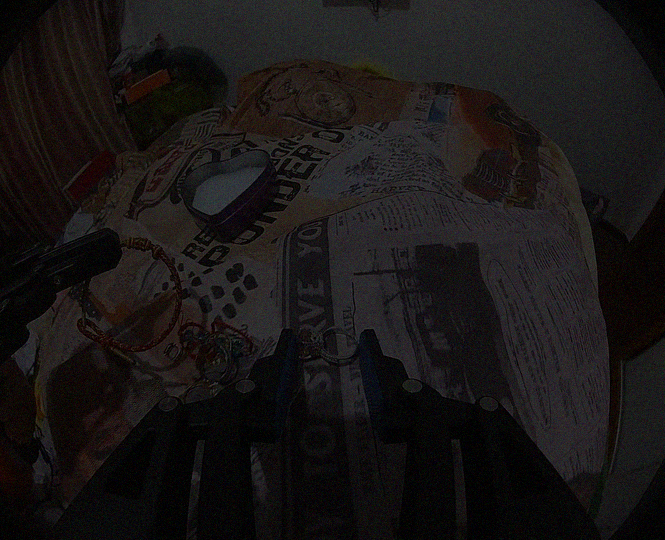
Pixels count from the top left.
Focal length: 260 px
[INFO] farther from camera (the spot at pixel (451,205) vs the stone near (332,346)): spot at pixel (451,205)
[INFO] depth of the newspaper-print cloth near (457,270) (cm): 16
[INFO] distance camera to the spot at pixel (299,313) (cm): 14
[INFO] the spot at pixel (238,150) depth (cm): 31
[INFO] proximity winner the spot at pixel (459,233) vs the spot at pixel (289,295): spot at pixel (289,295)
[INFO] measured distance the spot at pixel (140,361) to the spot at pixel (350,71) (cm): 72
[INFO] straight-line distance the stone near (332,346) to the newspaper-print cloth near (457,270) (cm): 10
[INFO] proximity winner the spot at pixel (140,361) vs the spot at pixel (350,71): spot at pixel (140,361)
